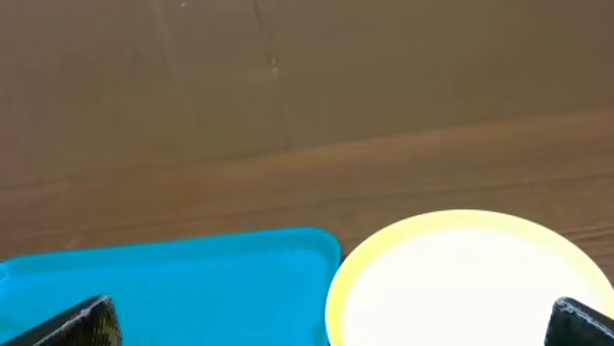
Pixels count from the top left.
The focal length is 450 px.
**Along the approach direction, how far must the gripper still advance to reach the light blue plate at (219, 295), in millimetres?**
Close to 232 mm.

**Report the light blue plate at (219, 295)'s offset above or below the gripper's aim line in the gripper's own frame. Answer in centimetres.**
Go 20.1 cm down.

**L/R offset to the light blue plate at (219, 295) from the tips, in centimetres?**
9.9 cm to the left or so.

